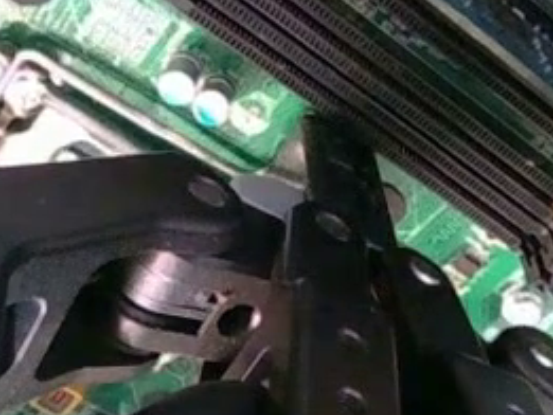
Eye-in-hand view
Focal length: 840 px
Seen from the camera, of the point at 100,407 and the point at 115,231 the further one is the point at 100,407.
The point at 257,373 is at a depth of 0.098 meters.
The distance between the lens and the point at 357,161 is 0.140 meters.
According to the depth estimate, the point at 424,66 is 0.144 meters from the camera.
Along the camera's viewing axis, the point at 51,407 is 0.200 meters out.
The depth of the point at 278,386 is 0.089 meters.
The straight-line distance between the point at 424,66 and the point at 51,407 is 0.121 meters.
